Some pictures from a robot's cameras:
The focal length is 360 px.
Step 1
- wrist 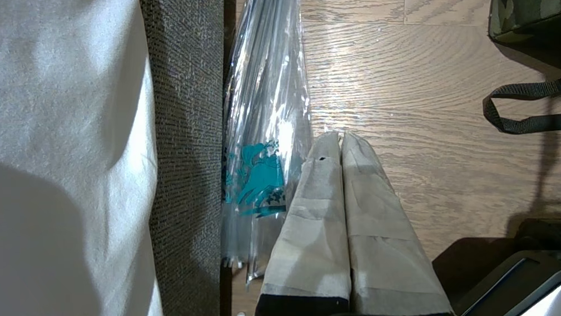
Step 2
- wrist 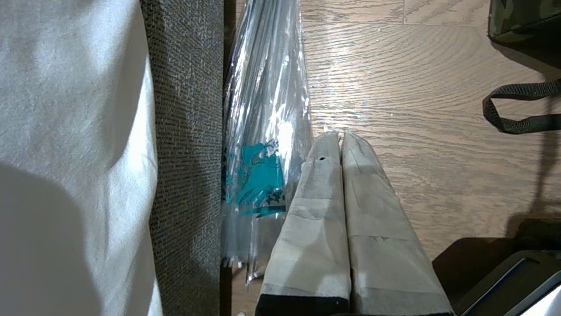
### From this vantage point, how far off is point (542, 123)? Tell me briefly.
It's roughly 20.9 inches from the lens.

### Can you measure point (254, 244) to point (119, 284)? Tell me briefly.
Looks like 10.9 inches.

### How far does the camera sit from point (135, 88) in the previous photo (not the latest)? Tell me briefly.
It's roughly 9.4 inches from the lens.

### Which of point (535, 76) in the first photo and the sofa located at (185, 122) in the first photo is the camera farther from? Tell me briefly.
Point (535, 76) in the first photo, I'd say.

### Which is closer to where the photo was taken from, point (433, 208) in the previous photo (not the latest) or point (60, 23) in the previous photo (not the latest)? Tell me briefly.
The nearer one is point (60, 23) in the previous photo (not the latest).

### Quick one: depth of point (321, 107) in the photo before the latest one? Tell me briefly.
Maybe 22.5 inches.

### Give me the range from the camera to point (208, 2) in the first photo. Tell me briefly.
That's 15.5 inches.

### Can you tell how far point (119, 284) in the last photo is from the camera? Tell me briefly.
8.3 inches or so.

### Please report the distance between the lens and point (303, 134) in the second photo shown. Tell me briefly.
Its depth is about 21.4 inches.

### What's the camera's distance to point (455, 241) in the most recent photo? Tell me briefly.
21.9 inches, roughly.

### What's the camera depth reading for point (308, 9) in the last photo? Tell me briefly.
I'd say 22.4 inches.

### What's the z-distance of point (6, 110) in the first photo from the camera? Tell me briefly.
6.0 inches from the camera.

